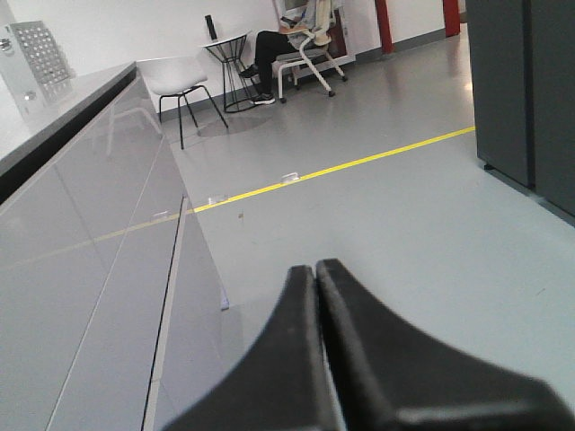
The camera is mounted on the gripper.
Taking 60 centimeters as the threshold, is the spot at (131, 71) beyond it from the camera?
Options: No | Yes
Yes
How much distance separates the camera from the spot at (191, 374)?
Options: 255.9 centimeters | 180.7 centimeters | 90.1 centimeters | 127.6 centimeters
90.1 centimeters
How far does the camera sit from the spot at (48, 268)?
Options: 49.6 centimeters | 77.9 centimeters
49.6 centimeters
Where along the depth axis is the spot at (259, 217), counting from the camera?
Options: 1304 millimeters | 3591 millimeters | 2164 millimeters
2164 millimeters
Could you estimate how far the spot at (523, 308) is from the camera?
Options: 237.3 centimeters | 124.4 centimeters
124.4 centimeters
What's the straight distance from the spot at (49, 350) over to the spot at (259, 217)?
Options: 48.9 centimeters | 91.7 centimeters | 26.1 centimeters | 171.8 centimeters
171.8 centimeters
